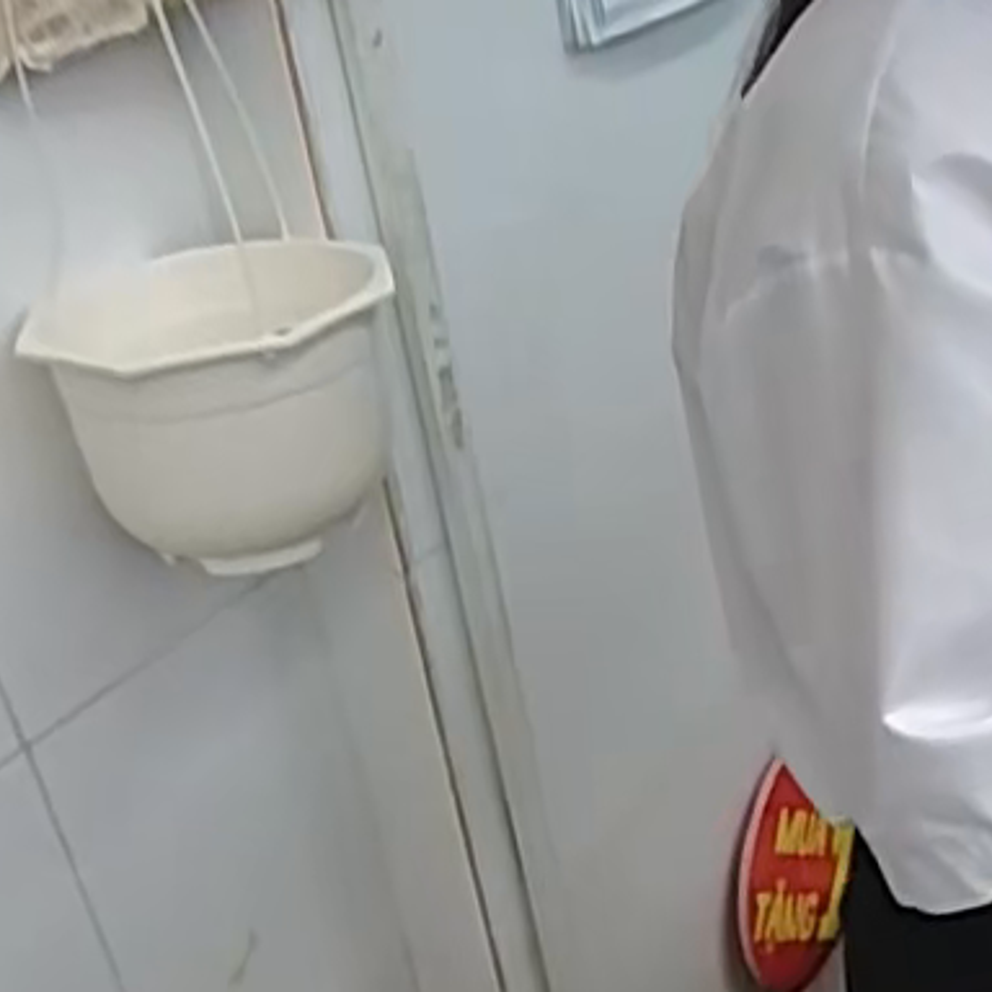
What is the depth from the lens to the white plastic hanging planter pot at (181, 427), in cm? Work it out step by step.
Edges: (13, 349), (377, 349)
Physical size across the view ≈ 22.9 cm
Apparent size = 377 - 13 = 364 px
Focal length ≈ 1550 px
Distance = focal length * physical size / apparent size = 1550 * 22.9 / 364 = 97.5 cm
